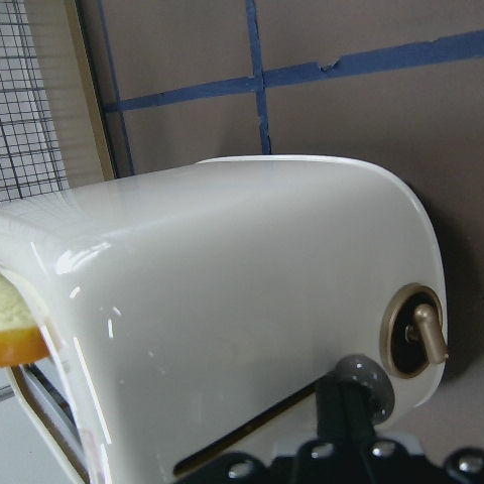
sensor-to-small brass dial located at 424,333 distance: 19 cm.
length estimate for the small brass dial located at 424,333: 4 cm.
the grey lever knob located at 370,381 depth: 16 cm.
